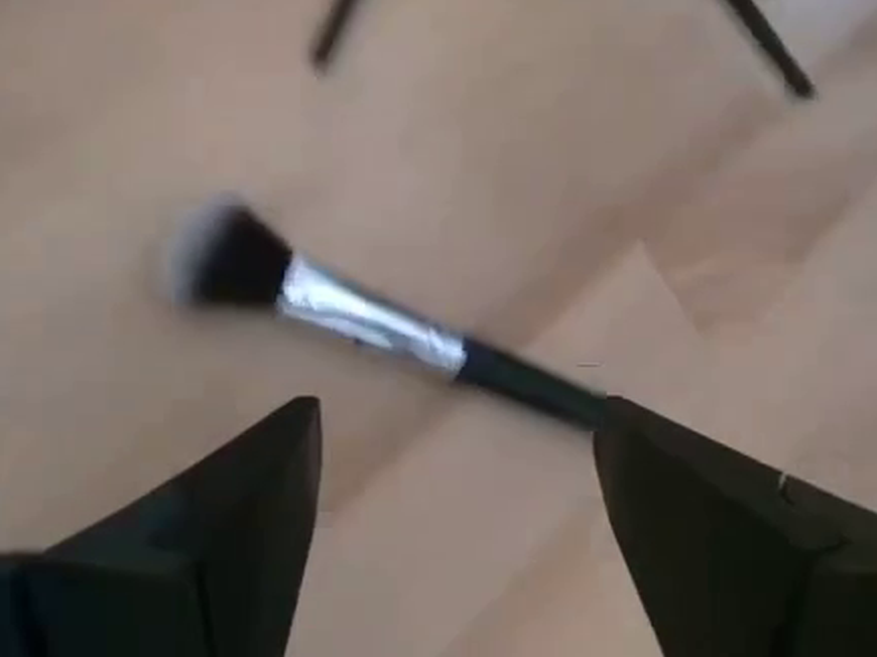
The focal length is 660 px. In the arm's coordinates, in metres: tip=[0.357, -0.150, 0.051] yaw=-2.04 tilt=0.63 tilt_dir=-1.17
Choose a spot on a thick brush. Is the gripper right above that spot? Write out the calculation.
Thick brush: at (355, 321)
Spot straight below the gripper: (353, 419)
Gap right in the image ≈ -0.001 m
Gap up in the image ≈ 0.023 m
Image right, in the arm's axes = (cos(yaw), sin(yaw)) = (cos(-2.04), sin(-2.04)) = (-0.452, -0.892)
Image up, in the arm's axes = (-sin(yaw), cos(yaw)) = (0.892, -0.452)
Move = gap right × image right + gap up × image up = -0.001 × (-0.452, -0.892) + 0.023 × (0.892, -0.452) = (0.021, -0.010) m
Target = tip + move = (0.357, -0.150) + (0.021, -0.010) = (0.378, -0.160) m
Length of the move = √(0.021² + (-0.010)²) = 0.023 m
Lined up (within 0.02 m)? 0.023 ≥ 0.02, so no
